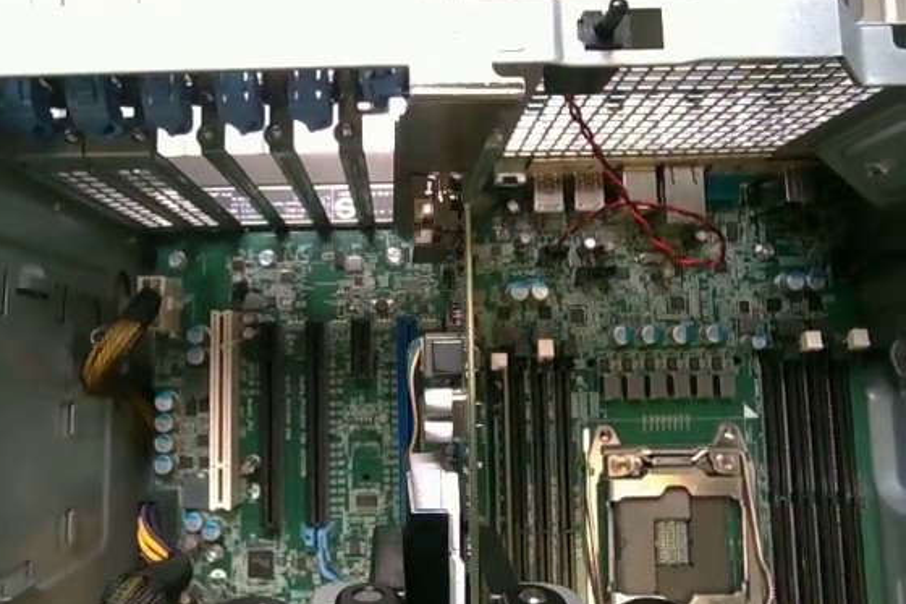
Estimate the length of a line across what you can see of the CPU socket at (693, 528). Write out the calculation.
Actual size ≈ 7.5 cm
Edges: (587, 531), (759, 527)
Size in the image = √((759 − 587)² + (531 − 527)²) = 172 px
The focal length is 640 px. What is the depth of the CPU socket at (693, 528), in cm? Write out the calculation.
Depth = focal length × actual size ÷ size in the image = 640 × 7.5 ÷ 172 = 27.9 cm
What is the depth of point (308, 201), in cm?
24.8
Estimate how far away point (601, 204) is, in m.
0.278
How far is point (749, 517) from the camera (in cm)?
27.8
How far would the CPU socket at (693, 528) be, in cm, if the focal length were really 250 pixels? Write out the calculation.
Depth = focal length × actual size ÷ size in the image = 250 × 7.5 ÷ 172 = 10.9 cm
